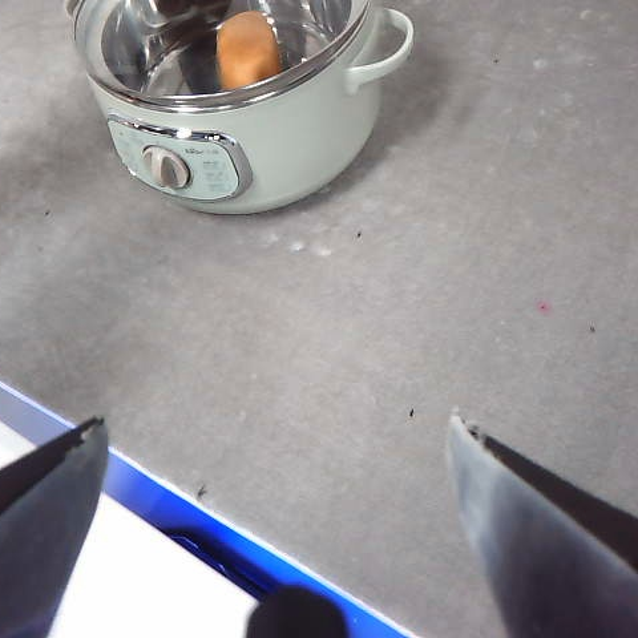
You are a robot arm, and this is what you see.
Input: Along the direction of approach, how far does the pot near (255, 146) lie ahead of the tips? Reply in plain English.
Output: The gripper's remaining advance to be level with the pot near (255, 146) is 348 millimeters.
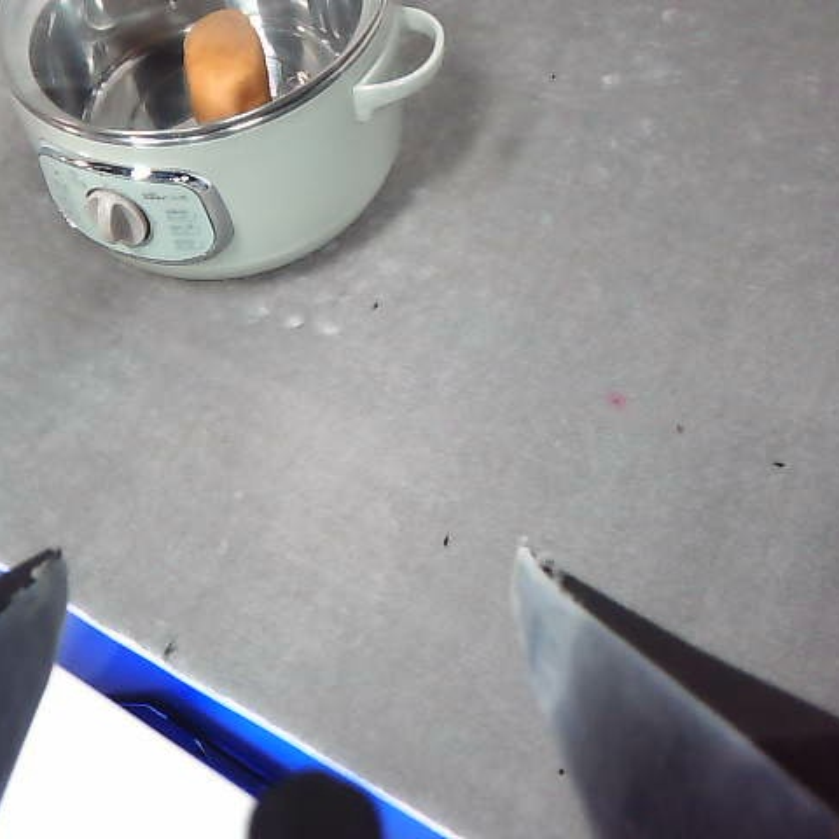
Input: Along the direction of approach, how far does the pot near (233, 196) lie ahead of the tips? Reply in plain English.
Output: The gripper's remaining advance to be level with the pot near (233, 196) is 344 millimeters.
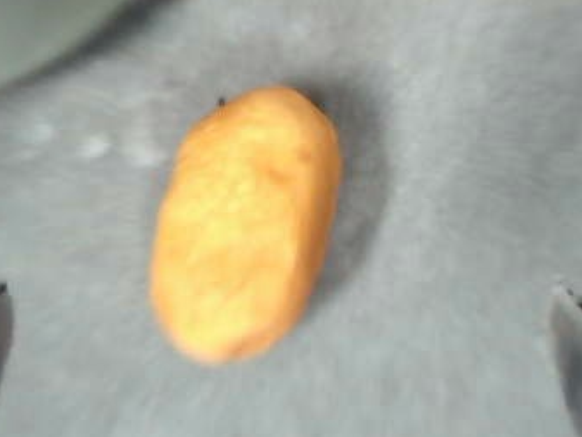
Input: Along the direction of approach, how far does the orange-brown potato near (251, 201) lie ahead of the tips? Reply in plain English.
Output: The gripper's remaining advance to be level with the orange-brown potato near (251, 201) is 104 millimeters.
